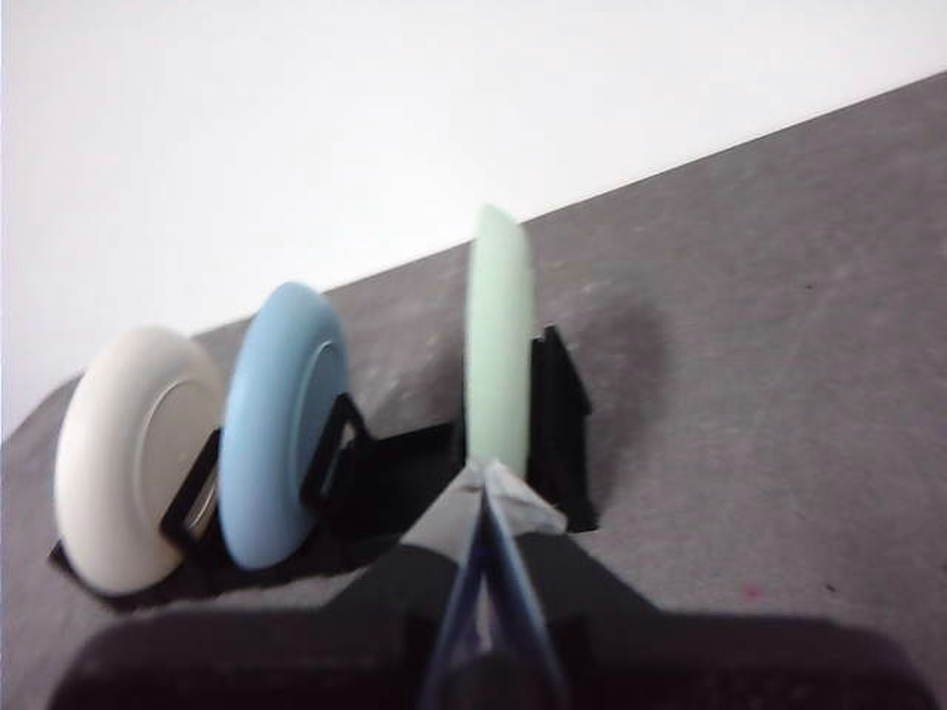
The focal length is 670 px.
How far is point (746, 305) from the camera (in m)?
0.514
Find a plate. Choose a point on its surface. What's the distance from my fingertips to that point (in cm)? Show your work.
Where the fingertips would meet: at (484, 481), depth ≈ 13.4 cm
Plate: at (145, 406), depth ≈ 45.9 cm
Ahead = object depth − fingertip depth = 45.9 − 13.4 = 32.5 cm
Right of the fingertips ≈ -23.2 cm
Down from the fingertips ≈ 1.0 cm
Distance = √(ahead² + right² + down²) = √(32.5² + (-23.2)² + 1.0²) = 39.9 cm
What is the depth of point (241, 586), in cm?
49.6
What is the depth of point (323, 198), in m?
0.802
